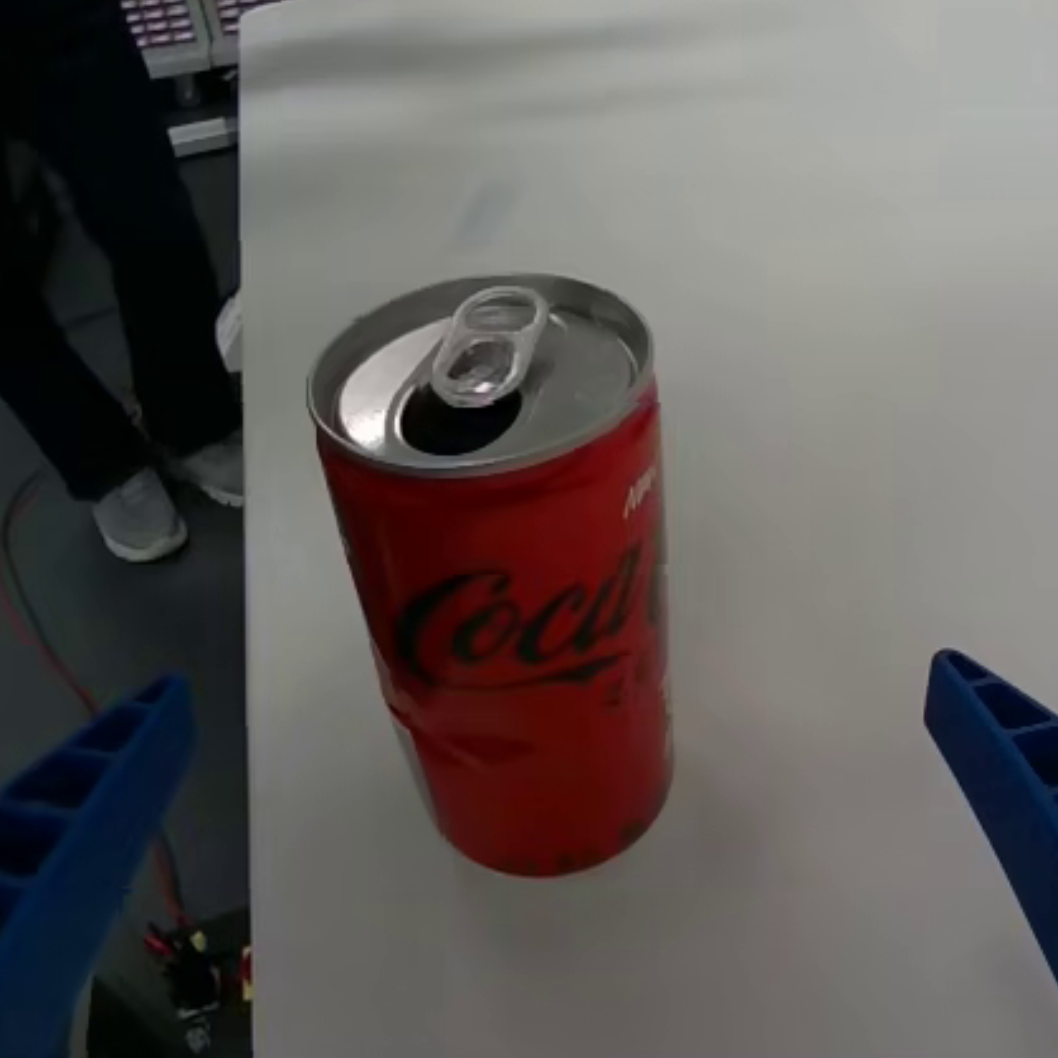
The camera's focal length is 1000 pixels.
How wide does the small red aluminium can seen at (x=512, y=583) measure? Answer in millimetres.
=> 48mm
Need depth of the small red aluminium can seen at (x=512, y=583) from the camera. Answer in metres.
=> 0.140m
